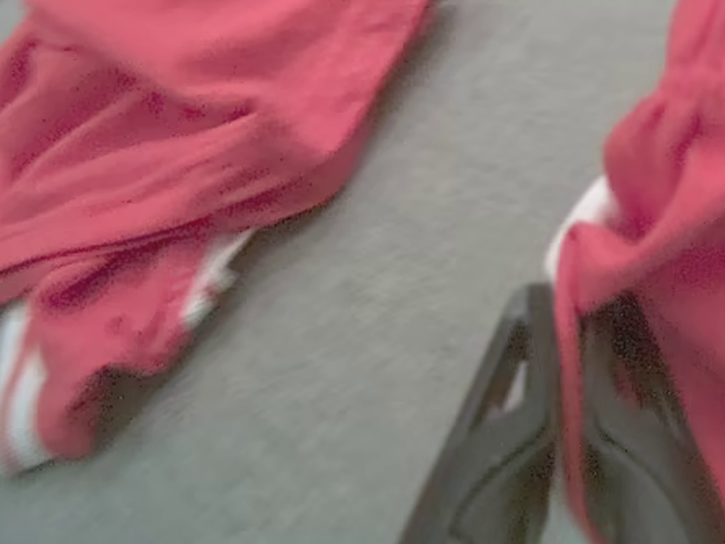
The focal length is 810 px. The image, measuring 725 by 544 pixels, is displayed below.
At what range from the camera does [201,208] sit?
21.0 cm

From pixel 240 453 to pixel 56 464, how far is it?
5.3 cm

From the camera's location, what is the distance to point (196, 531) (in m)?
0.18

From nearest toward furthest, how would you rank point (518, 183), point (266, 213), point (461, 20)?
point (518, 183)
point (266, 213)
point (461, 20)

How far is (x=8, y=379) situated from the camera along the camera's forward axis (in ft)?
0.73

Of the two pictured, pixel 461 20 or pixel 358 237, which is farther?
pixel 461 20

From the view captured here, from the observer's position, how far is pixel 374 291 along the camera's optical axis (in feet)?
0.64

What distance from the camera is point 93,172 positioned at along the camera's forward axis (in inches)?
9.17

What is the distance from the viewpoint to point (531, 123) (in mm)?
204

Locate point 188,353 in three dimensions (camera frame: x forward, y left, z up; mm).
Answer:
(212, 40, -20)

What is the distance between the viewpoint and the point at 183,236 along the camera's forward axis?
22.0 centimetres

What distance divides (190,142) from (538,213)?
0.09m

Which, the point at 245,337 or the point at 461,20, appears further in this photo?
the point at 461,20

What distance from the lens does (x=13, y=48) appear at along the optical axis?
275 millimetres

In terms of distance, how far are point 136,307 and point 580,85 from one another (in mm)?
123

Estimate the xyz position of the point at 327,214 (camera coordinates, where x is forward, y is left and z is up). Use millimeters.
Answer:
(218, 8, 15)

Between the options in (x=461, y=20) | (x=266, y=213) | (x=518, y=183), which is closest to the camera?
(x=518, y=183)

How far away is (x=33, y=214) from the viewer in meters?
0.24

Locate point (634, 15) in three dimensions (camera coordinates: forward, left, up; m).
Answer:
(0.212, -0.074, 0.072)

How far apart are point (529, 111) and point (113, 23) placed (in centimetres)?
11.1

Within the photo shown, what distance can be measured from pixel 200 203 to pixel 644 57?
118mm

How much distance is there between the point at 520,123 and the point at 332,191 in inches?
2.05
